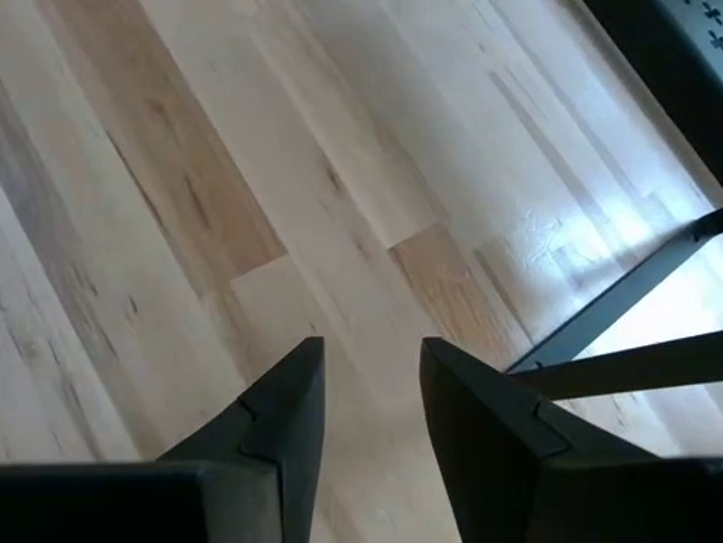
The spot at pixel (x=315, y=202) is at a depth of 22.6 cm.
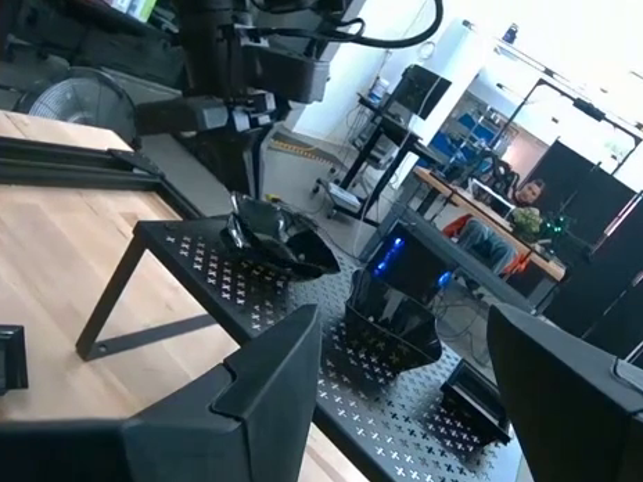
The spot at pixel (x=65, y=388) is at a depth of 36.0 cm.
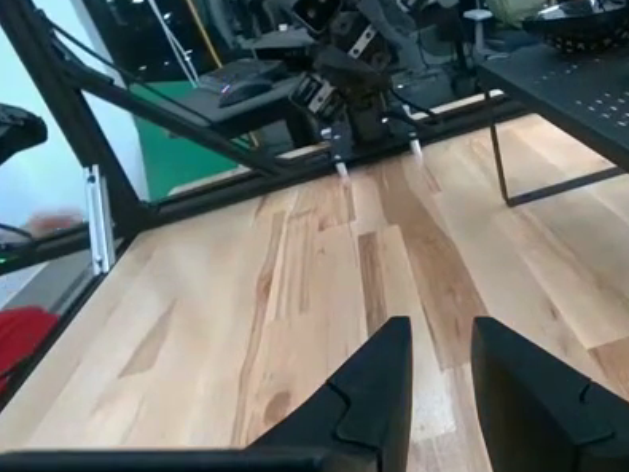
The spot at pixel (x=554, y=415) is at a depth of 6.0 cm.
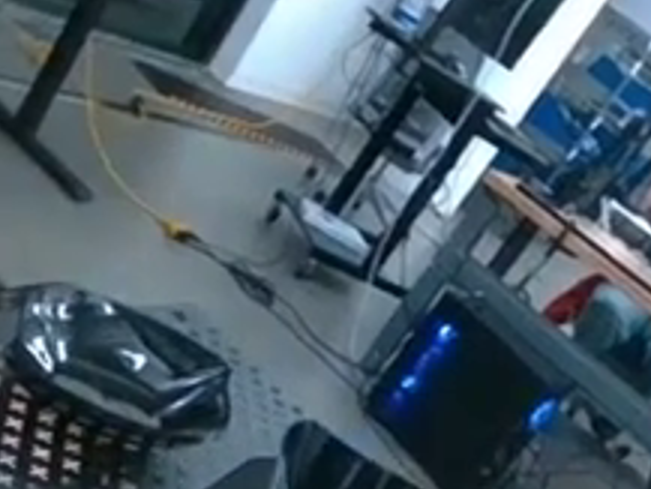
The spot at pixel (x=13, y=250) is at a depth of 271.4 cm.
